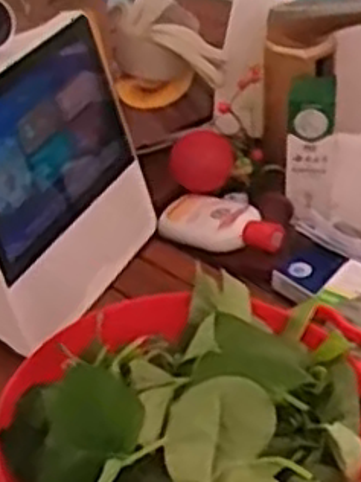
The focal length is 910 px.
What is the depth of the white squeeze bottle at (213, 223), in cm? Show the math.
Opposite edges: (159, 217), (283, 234)
Physical size ≈ 11.6 cm
Size in pixels = √((283 − 159)² + (234 − 217)²) = 125 px
Distance from the camera = focal length × physical size / size in pixels = 910 × 11.6 / 125 = 84.4 cm
